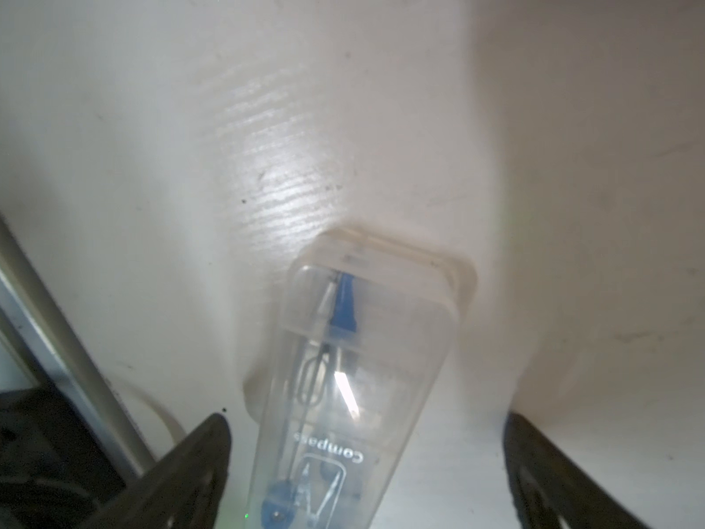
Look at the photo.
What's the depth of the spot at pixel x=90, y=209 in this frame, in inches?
~3.5 in
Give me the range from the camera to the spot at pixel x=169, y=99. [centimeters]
~7.4 cm
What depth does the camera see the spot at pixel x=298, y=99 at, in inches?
~2.7 in
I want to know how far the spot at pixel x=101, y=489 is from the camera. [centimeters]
~12.3 cm
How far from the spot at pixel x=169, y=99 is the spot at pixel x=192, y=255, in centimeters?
~3.8 cm
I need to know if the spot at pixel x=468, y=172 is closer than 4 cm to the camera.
no
